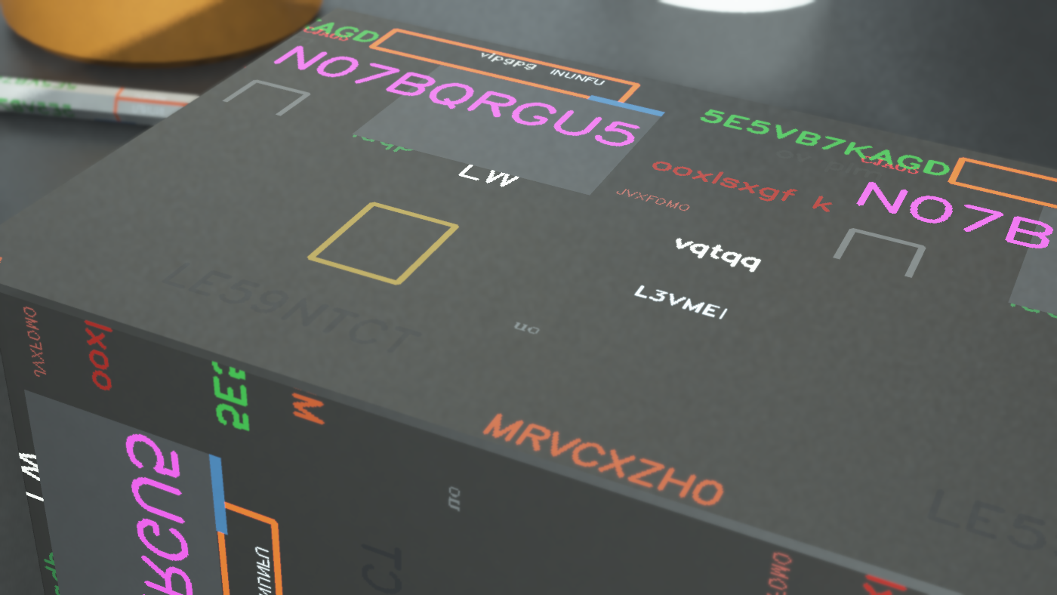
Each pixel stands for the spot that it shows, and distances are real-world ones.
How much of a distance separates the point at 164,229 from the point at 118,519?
0.139ft

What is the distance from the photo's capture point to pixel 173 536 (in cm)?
21.7

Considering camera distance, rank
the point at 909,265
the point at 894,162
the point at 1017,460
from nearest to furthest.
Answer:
1. the point at 1017,460
2. the point at 909,265
3. the point at 894,162

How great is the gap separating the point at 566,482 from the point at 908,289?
0.065m

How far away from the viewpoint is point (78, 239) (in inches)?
8.58

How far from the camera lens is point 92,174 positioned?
0.768ft

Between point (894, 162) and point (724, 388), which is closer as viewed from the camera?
point (724, 388)

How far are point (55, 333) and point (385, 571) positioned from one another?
0.181ft

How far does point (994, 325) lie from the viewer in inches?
8.21

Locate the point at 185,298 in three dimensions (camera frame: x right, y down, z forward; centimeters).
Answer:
(-4.6, 0.0, 20.6)

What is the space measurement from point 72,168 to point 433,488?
0.833 feet

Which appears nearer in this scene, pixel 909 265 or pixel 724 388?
pixel 724 388

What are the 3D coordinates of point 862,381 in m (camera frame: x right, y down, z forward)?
(0.043, 0.011, 0.196)

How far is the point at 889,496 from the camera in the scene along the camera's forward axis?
0.177m

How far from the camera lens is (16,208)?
39.1cm

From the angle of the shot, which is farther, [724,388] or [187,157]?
[187,157]

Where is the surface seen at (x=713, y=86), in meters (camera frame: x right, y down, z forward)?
(0.057, -0.065, 0.470)

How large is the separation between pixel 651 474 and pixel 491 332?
3.4 cm

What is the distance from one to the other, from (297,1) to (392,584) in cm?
31.2

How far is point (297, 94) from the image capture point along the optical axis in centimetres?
26.1

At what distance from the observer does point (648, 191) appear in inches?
9.31

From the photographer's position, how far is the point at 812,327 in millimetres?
206

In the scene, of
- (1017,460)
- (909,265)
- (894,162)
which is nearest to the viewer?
(1017,460)
